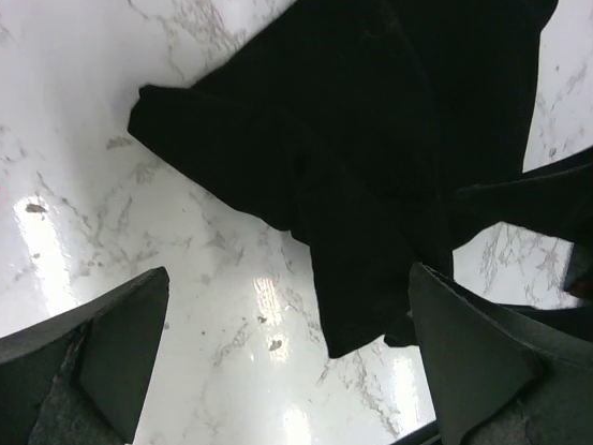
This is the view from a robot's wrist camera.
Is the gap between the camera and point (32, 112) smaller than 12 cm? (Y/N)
N.
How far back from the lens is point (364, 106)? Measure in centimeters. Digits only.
29.3
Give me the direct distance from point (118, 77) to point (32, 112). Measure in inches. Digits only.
2.1
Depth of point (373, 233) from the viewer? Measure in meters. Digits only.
0.246
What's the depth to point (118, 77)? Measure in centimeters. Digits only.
25.3
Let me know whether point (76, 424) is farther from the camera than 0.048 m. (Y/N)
Y.
